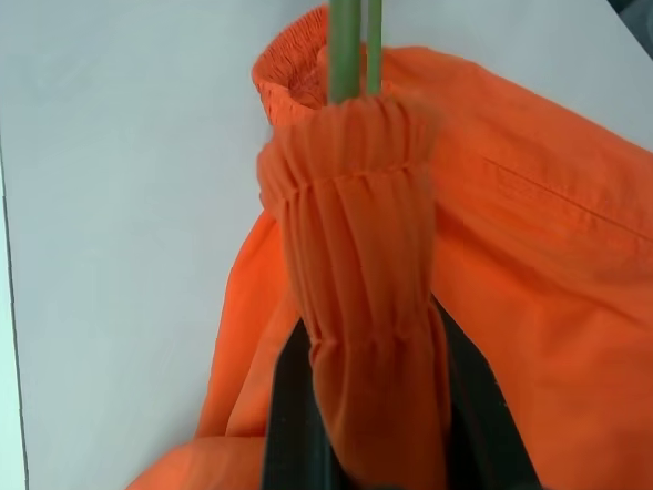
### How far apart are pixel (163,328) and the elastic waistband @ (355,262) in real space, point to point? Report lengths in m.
roughly 0.20m

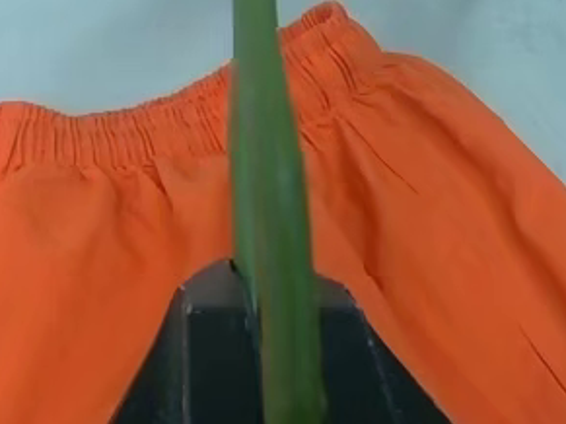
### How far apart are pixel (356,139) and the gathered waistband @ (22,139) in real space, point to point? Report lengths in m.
roughly 0.10m

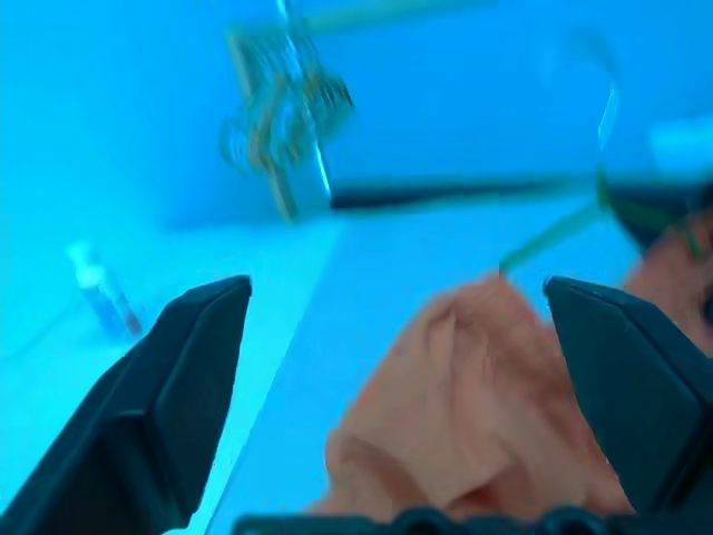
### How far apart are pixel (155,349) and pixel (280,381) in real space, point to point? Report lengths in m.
roughly 0.40m

